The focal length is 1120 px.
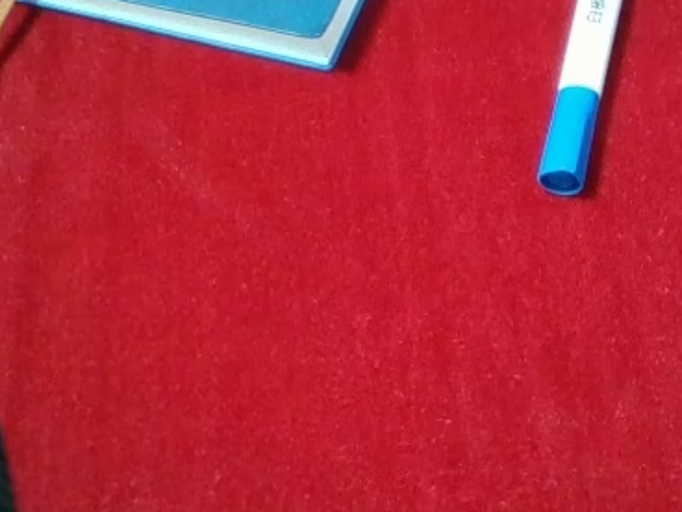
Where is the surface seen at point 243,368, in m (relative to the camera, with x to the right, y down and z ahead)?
(-0.033, 0.039, 0.397)

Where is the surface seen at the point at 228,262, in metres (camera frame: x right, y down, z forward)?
(-0.041, 0.002, 0.422)

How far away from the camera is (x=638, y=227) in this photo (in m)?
0.397

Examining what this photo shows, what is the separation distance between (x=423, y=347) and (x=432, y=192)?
65 mm

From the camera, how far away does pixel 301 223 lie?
42.5cm

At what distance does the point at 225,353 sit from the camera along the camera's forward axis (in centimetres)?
40.2

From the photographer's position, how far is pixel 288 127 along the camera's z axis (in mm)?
448

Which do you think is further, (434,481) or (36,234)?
(36,234)

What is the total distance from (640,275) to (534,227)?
42 millimetres

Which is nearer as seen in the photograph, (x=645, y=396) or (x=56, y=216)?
(x=645, y=396)

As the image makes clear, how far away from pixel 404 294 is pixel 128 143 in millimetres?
135

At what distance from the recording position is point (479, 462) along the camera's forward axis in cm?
36.1

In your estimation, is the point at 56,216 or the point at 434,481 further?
the point at 56,216

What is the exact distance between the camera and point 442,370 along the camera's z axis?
0.382 meters

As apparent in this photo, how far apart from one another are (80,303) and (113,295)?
0.040ft

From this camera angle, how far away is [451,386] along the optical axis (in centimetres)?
37.8

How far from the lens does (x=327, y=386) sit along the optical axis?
38.7 cm

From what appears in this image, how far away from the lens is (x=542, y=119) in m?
0.429

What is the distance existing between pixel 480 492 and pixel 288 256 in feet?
0.378

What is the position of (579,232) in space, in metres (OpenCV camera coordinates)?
(0.086, -0.008, 0.400)

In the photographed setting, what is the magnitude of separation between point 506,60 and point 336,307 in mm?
125
